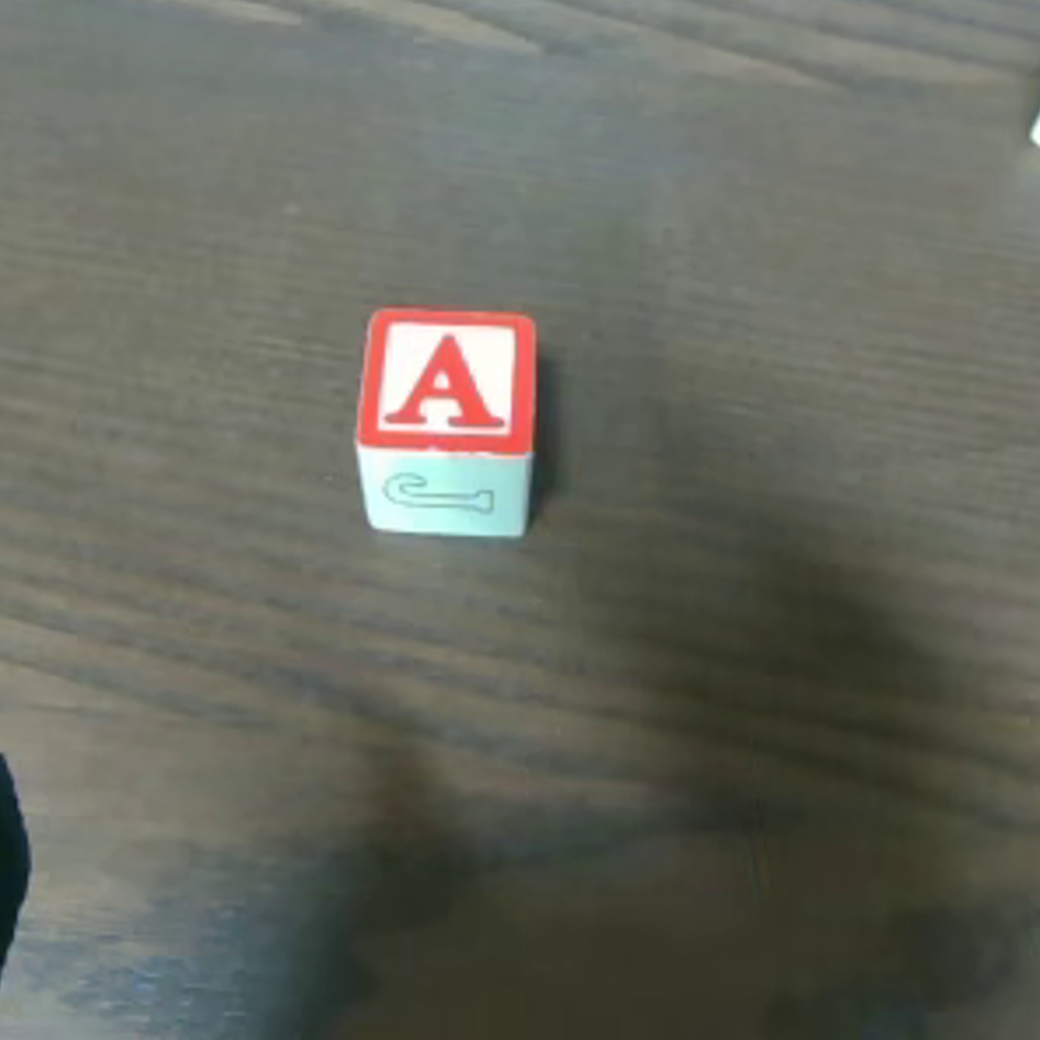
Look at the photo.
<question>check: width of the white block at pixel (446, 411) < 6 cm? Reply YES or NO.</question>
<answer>YES</answer>
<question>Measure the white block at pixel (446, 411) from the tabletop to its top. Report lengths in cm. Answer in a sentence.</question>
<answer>It stands 3.3 cm high.</answer>
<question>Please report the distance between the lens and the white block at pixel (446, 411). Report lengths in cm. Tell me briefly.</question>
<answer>Around 19.4 cm.</answer>
